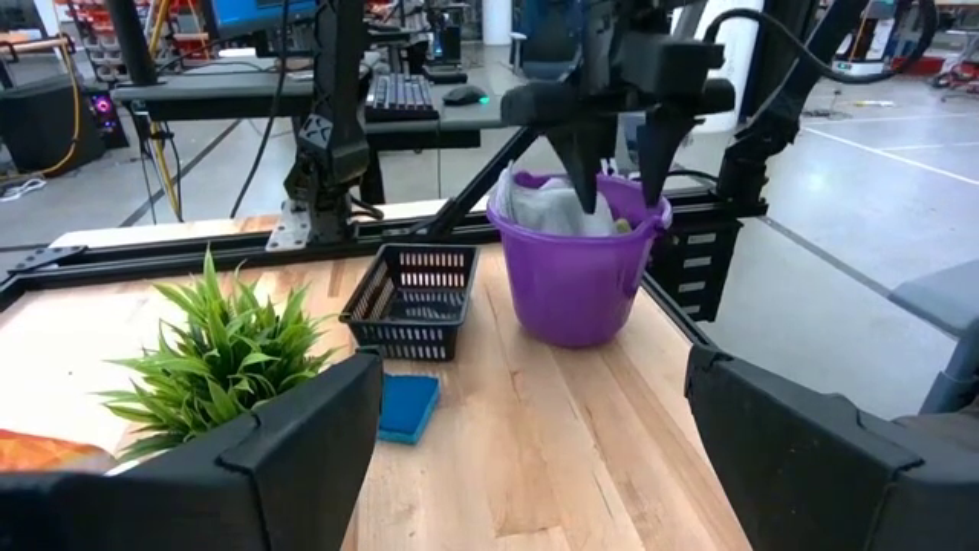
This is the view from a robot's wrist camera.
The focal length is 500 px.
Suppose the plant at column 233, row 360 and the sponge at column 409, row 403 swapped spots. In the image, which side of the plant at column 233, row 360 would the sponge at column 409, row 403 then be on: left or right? left
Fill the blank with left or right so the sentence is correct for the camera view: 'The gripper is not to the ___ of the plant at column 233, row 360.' left
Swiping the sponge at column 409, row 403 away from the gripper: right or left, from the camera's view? left
